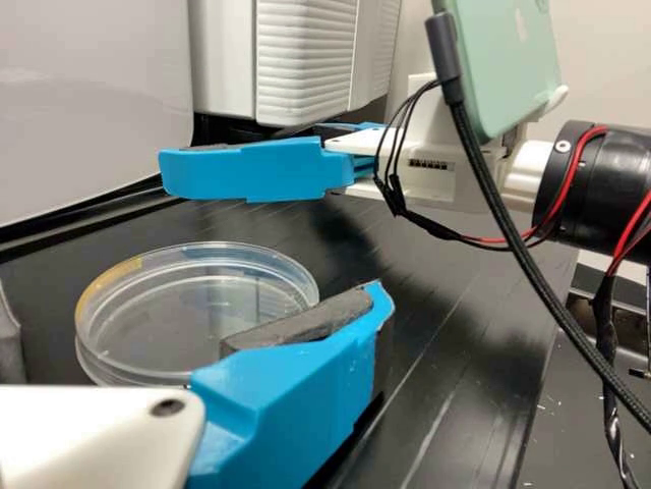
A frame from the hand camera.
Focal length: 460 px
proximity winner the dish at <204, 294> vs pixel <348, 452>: pixel <348, 452>
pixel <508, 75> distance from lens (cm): 17.2
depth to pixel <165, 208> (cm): 32.7
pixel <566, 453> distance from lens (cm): 34.8
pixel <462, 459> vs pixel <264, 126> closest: pixel <462, 459>
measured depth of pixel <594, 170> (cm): 18.3
